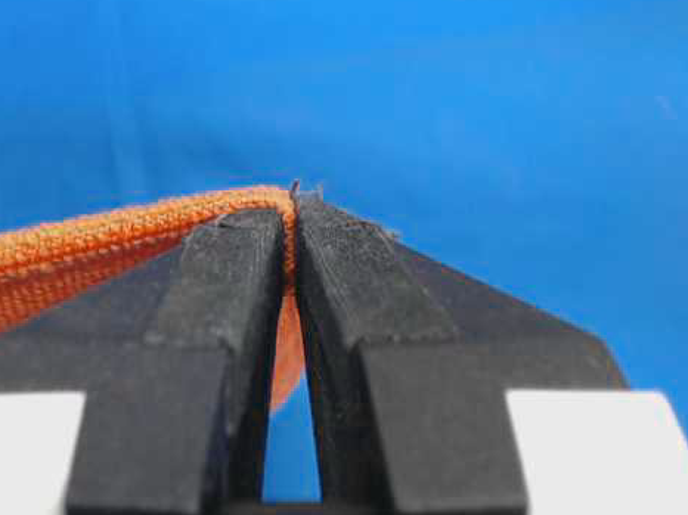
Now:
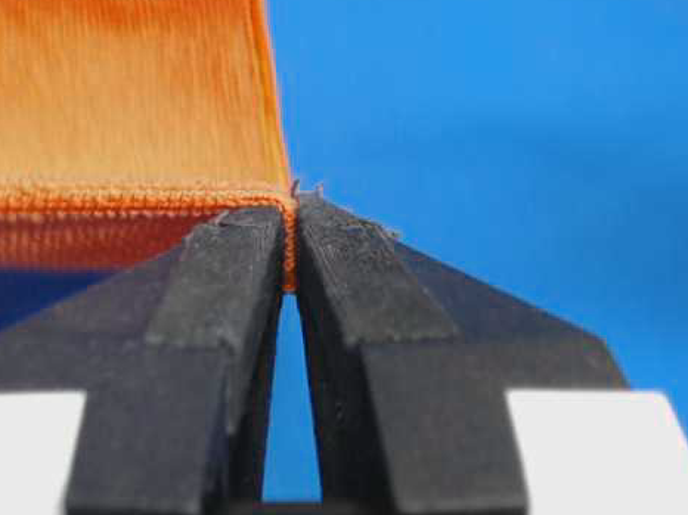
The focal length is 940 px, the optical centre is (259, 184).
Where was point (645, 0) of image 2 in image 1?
[624, 340]
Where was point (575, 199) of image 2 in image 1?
out of view
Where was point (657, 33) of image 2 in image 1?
[638, 371]
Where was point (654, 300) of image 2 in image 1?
out of view
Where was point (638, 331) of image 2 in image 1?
out of view
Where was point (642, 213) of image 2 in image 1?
out of view
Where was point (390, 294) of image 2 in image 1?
on the gripper
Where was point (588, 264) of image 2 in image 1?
out of view
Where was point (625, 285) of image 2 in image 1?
out of view
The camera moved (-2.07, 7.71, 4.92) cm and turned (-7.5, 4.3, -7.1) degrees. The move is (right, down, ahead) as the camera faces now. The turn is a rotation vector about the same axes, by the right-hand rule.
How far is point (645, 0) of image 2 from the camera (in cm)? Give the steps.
Same point in image 1: (624, 340)
Lens distortion: small
Corrected for the turn = (624, 340) rotated by (7.5, -4.3, 7.1) degrees = (527, 251)
Shift in y = 251 - 0 = 251 px
Pixels from centre = 251 - 184 = 67 px
Depth = (focal length · move down - pixels from centre · move ahead) / shift = (940 · 7.71 - 67 · 4.92) / 251 = (7247.4 - 329.64) / 251 = 6917.76 / 251 = 27.6 cm
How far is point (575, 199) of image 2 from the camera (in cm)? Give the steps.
Same point in image 1: out of view, so can't triangulate
Depth by eye ≈ 24.8 cm
